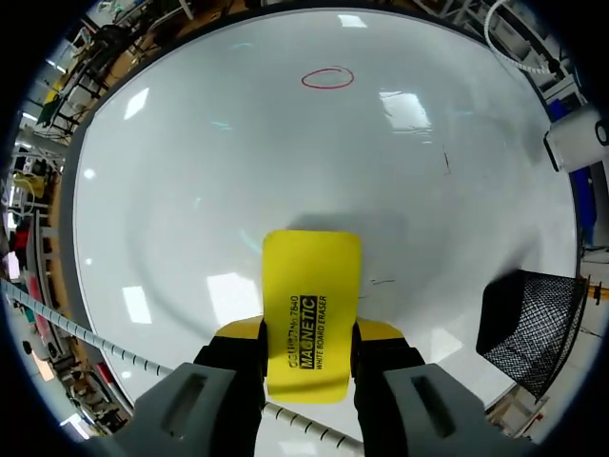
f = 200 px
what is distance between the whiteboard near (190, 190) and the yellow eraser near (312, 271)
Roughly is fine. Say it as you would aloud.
eleven centimetres
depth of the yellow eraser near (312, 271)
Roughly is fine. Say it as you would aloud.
nine centimetres
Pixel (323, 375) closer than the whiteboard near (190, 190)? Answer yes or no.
yes
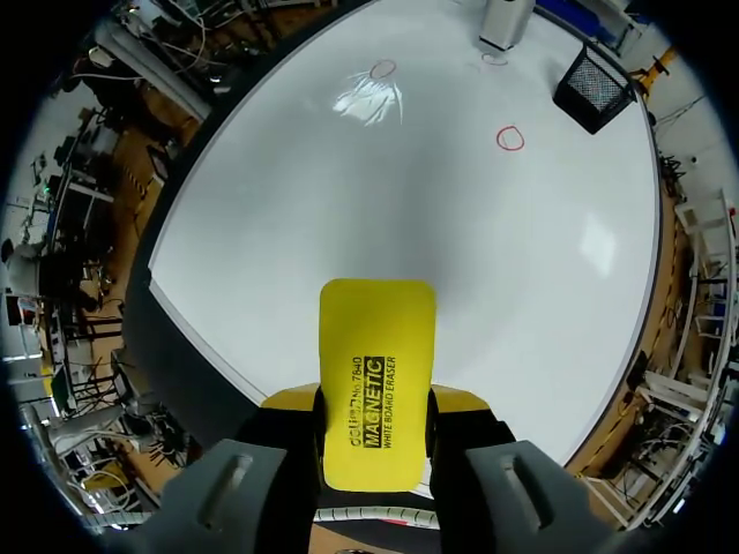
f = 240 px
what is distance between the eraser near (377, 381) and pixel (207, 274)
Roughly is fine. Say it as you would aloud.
twenty-two centimetres
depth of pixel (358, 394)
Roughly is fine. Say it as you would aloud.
nine centimetres
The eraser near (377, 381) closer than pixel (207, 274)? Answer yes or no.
yes
